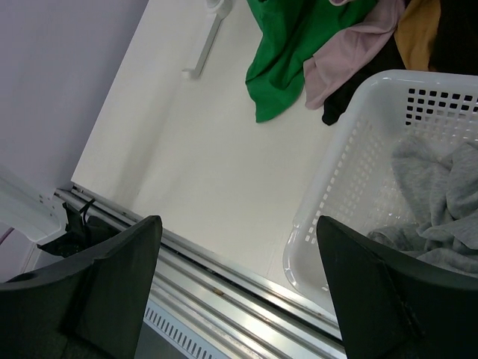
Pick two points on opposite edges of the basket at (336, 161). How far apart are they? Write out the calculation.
Physical size ≈ 26.5 cm
Edge pixels: (290, 282), (449, 74)
Apparent size = √((449 - 290)² + (282 - 74)²) = 262 px
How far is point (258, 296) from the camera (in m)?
0.45
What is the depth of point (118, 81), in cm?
80.2
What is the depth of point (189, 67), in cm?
62.6
